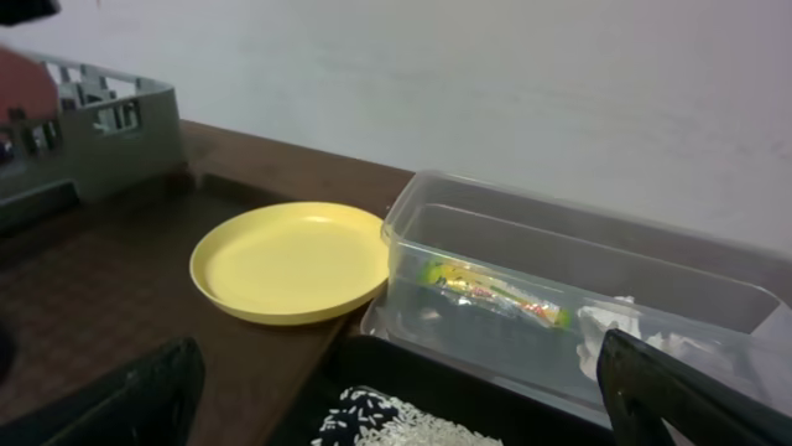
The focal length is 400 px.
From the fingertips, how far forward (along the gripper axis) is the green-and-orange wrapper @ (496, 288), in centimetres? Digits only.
21.8
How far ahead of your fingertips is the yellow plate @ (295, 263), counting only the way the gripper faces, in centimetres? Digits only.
26.3
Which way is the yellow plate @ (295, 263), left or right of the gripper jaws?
left
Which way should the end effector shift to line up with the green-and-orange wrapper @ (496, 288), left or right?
right
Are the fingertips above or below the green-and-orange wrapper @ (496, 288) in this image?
below
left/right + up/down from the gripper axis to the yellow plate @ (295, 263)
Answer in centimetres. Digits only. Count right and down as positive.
(-9.6, 12.7)
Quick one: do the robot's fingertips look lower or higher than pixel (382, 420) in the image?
higher
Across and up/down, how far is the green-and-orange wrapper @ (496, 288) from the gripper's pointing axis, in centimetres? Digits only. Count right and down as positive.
(8.8, 12.4)
